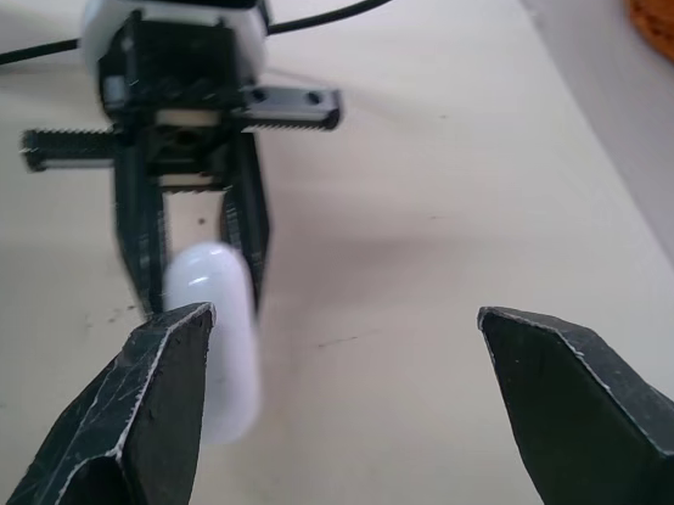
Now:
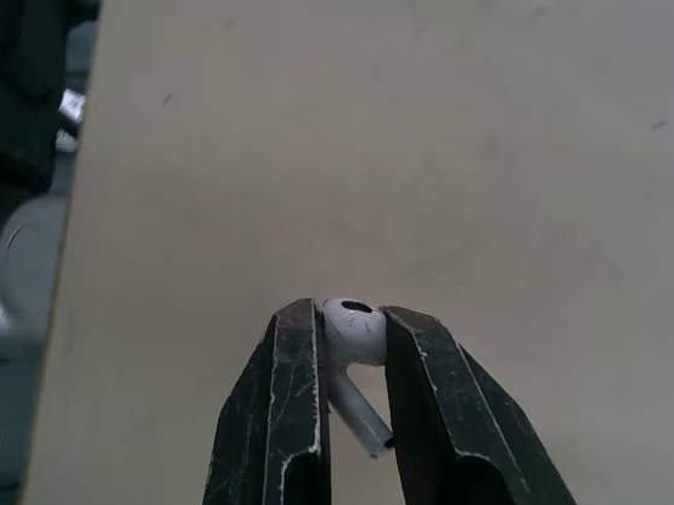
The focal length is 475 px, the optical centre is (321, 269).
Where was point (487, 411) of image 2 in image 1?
on the gripper
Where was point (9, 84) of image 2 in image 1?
out of view
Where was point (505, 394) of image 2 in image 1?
on the gripper
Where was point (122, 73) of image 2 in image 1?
out of view
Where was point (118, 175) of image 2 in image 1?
out of view
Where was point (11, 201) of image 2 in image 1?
out of view
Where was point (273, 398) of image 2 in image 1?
on the gripper
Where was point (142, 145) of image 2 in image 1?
out of view
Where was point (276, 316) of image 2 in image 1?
on the gripper
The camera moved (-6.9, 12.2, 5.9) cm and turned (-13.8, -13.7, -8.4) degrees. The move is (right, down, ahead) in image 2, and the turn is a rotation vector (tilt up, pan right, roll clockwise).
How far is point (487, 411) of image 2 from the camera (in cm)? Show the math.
Match in image 1: it moves with the camera, so can't triangulate
Depth by eye ≈ 6.4 cm
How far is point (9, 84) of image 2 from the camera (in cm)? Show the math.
Match in image 1: out of view, so can't triangulate
Depth by eye ≈ 22.9 cm
